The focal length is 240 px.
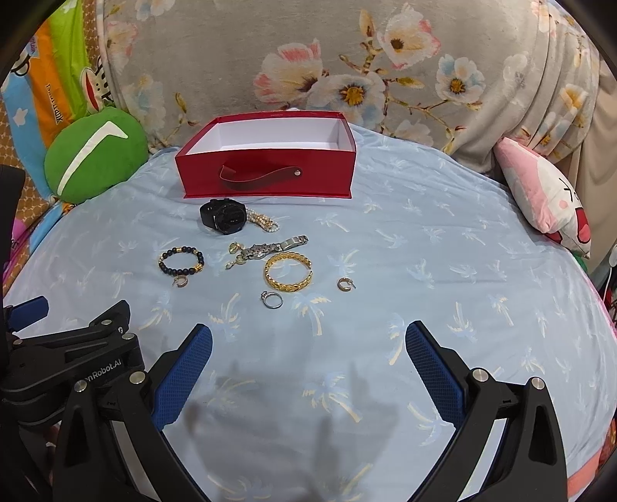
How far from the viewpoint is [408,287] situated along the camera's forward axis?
0.892 ft

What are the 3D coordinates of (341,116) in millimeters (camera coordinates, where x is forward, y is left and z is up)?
(500, -75, 344)

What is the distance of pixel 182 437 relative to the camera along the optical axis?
0.14 m

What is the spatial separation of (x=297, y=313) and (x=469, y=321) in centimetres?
20.5

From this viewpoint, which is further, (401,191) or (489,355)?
(401,191)

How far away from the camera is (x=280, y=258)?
0.985 feet

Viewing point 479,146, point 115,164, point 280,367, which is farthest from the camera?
point 479,146

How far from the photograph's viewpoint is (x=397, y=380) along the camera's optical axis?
18.9 cm

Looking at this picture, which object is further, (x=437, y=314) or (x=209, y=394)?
(x=437, y=314)

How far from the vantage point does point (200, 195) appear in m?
0.42

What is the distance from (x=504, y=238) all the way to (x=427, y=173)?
24.9cm

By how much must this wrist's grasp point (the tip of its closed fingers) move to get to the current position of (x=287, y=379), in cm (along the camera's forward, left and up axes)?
(6.1, 2.1, -6.8)

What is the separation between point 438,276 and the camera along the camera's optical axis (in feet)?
0.94

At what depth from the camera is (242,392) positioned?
17.7cm

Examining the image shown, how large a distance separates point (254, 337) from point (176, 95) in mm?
665

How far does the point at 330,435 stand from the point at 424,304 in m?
0.18

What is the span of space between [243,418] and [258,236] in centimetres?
23.6

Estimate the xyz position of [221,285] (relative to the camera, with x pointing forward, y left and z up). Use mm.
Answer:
(263, 102, -30)

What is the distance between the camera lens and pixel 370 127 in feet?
1.98

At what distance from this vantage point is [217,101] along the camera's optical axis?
51.1 cm

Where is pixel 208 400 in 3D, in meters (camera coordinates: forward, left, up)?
(0.168, 0.088, -0.122)

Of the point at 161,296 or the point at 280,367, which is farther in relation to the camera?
the point at 161,296

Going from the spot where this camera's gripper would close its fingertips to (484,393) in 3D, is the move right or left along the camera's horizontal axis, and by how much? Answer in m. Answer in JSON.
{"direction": "right", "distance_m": 0.056}

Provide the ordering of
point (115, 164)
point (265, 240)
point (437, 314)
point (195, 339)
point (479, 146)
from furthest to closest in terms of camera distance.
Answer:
point (479, 146)
point (115, 164)
point (265, 240)
point (437, 314)
point (195, 339)

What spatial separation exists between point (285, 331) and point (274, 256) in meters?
0.10

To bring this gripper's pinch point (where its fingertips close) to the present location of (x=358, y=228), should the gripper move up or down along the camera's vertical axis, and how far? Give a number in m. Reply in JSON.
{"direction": "up", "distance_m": 0.084}

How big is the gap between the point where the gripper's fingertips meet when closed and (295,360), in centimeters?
9.4
